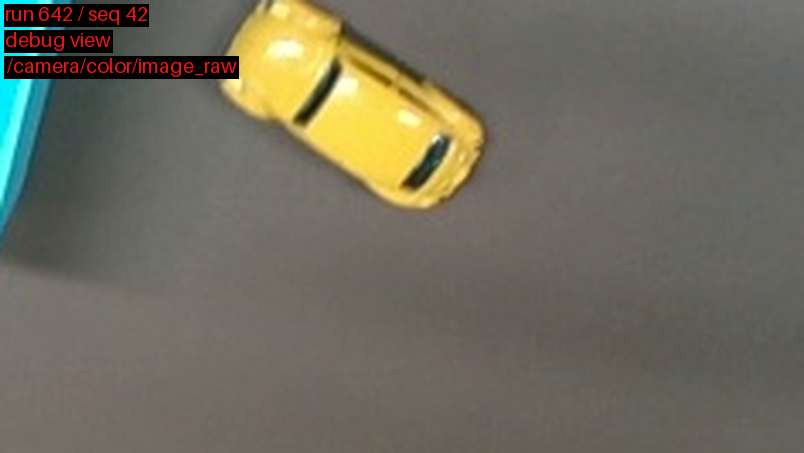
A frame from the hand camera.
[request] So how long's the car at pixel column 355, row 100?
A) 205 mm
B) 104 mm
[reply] B
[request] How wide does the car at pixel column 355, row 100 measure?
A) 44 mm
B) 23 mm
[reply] A
